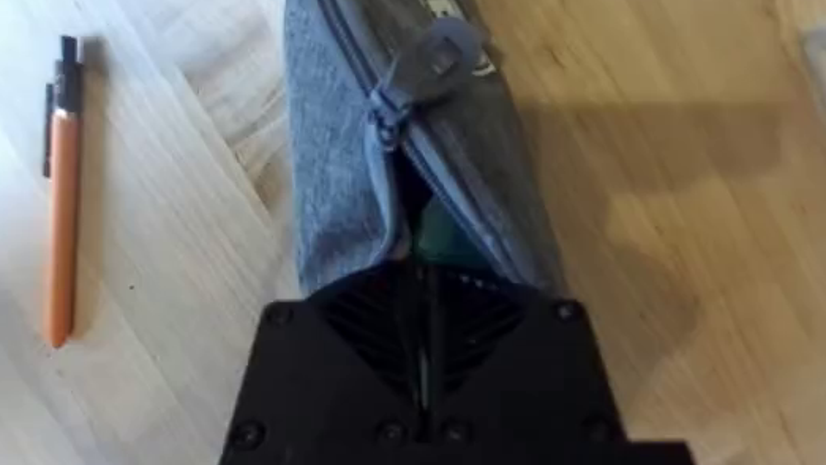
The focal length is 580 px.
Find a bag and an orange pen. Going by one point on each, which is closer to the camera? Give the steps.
Bag: pixel (409, 155), depth ≈ 18.7 cm
Orange pen: pixel (67, 89), depth ≈ 26.2 cm
Comparison: 18.7 < 26.2
Answer: bag
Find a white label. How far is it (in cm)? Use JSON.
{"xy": [438, 0], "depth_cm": 21.6}
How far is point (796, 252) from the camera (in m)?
0.254
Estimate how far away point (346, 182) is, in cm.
20.3
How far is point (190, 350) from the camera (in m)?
0.282
